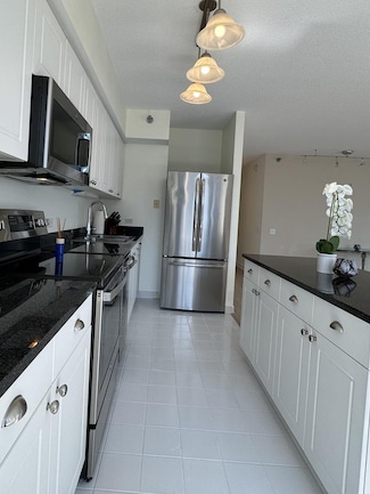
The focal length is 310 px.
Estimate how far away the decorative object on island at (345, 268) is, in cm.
185.0
